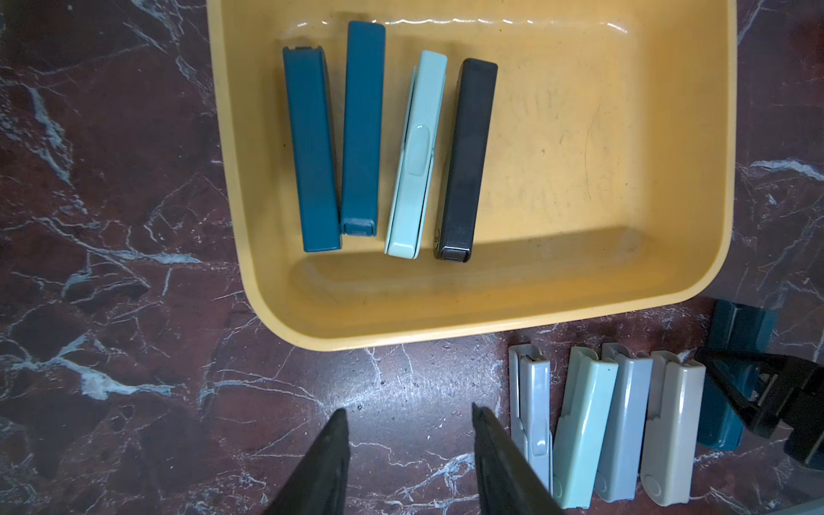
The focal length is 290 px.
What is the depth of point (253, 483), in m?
0.254
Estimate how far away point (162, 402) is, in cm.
23.9
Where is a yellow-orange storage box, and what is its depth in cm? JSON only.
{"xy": [249, 267], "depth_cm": 17.2}
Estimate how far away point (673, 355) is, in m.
0.296
